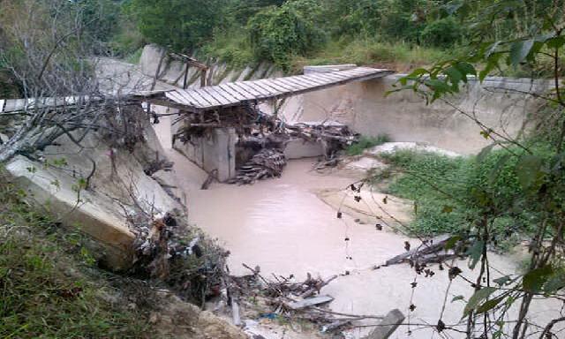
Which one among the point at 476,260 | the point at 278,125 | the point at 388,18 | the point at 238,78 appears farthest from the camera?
the point at 238,78

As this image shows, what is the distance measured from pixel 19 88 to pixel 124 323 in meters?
7.51

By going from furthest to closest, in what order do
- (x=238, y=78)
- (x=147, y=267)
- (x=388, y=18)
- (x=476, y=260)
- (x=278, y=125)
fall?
(x=238, y=78)
(x=388, y=18)
(x=278, y=125)
(x=147, y=267)
(x=476, y=260)

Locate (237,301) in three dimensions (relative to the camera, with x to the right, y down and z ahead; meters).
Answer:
(-0.54, 1.59, 6.00)

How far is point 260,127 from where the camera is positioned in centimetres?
1210

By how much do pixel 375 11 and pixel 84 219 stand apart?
14.2 m

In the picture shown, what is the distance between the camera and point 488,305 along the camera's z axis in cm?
159

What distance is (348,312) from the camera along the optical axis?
21.0 ft

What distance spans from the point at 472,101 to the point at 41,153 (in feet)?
30.3

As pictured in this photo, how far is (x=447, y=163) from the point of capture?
35.9ft

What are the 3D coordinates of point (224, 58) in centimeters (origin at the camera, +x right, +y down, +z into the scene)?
(-232, -445, 1994)

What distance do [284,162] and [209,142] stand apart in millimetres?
2162

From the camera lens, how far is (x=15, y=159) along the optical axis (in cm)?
473

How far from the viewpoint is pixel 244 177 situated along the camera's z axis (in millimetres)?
12016

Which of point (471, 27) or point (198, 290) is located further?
point (198, 290)

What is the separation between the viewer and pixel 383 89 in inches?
520

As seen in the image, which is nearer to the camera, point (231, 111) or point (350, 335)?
point (350, 335)

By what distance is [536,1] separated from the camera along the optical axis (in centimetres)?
239

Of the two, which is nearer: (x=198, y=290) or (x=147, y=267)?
(x=147, y=267)

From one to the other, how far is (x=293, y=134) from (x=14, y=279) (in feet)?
36.3

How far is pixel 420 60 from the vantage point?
13234 millimetres

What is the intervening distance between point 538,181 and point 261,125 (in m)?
10.5

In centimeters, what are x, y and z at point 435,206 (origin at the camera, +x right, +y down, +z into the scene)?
(288, 69, 935)
